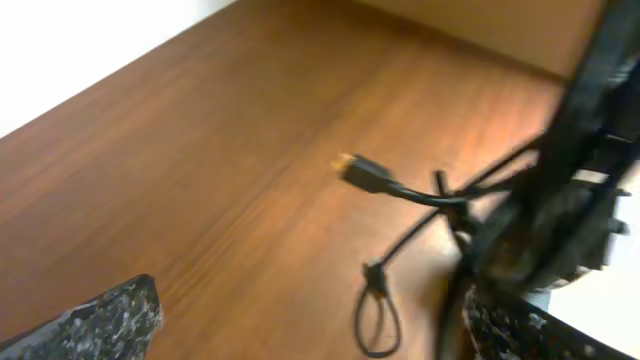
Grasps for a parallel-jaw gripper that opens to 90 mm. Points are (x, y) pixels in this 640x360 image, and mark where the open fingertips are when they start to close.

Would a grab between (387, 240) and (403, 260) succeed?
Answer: Yes

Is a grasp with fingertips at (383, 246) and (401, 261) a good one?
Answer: Yes

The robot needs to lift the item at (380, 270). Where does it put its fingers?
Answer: [[385, 243], [401, 260]]

